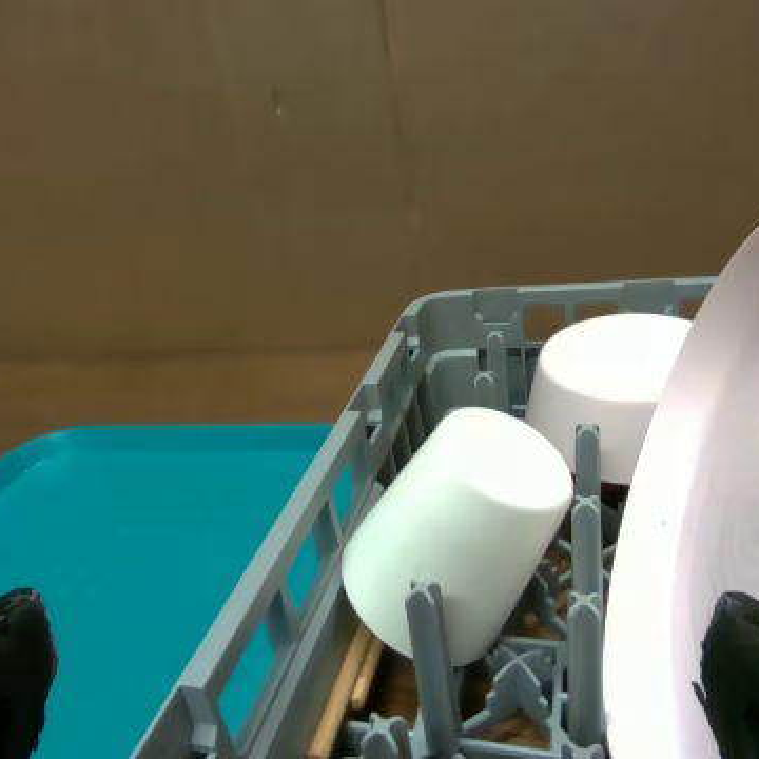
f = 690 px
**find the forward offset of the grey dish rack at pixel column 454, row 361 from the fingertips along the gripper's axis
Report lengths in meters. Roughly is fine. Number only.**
0.36

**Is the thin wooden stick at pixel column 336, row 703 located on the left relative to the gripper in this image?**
yes

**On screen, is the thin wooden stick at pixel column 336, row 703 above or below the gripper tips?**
below

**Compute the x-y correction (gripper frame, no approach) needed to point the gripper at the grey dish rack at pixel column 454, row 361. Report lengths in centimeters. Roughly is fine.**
5 right / 12 down

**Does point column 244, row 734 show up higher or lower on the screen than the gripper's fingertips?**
lower

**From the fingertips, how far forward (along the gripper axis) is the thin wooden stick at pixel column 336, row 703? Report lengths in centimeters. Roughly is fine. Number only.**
12

